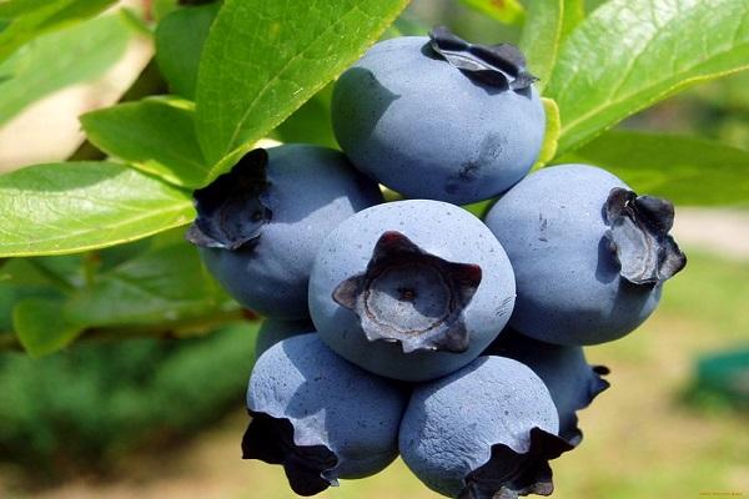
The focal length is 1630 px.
Work out how far the blueberry calyx at (x=411, y=296) is from the camera's viewpoint. I need it in cm. Answer: The picture puts the blueberry calyx at (x=411, y=296) at a depth of 11.6 centimetres.
Work out how far the blueberry at (x=440, y=116) is from the camera's viewpoint. I need it in cm. Answer: The picture puts the blueberry at (x=440, y=116) at a depth of 12.5 centimetres.
Work out how far point (x=502, y=387) is from the camera's viewpoint. I need it in cm. Answer: The picture puts point (x=502, y=387) at a depth of 12.1 centimetres.
Work out how far point (x=38, y=222) is from the camera's viewpoint. I need it in cm. Answer: The picture puts point (x=38, y=222) at a depth of 13.2 centimetres.
Work out how far point (x=390, y=285) is from the camera's viewpoint. I need it in cm. Answer: The picture puts point (x=390, y=285) at a depth of 11.7 centimetres.
